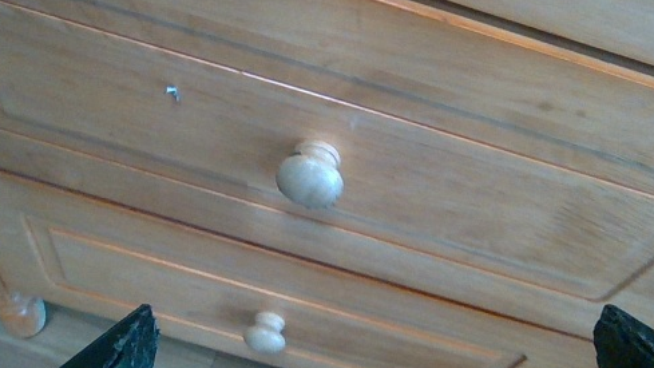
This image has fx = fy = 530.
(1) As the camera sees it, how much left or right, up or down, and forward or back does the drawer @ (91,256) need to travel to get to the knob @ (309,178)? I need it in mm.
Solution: 131 millimetres right / 41 millimetres up / 118 millimetres back.
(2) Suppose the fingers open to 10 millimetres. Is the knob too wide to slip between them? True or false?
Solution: True.
